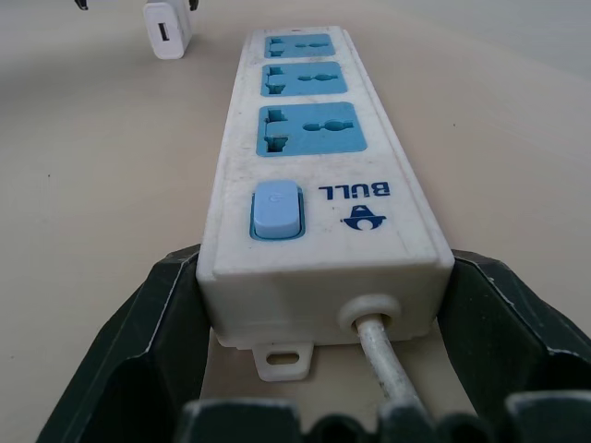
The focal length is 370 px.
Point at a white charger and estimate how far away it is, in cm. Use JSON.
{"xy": [167, 17], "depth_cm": 24.2}
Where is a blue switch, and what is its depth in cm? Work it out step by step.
Pixel: (275, 202)
Opposite edges: (253, 211), (299, 208)
Apparent size = sqrt((299 - 253)^2 + (211 - 208)^2) = 46 px
Actual size: about 1.1 cm
Depth = focal length * actual size / apparent size = 370 * 1.1 / 46 = 8.8 cm
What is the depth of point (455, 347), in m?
0.08
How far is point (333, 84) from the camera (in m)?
0.14
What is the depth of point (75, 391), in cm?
5.6
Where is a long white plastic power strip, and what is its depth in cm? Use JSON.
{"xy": [323, 237], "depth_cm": 8.1}
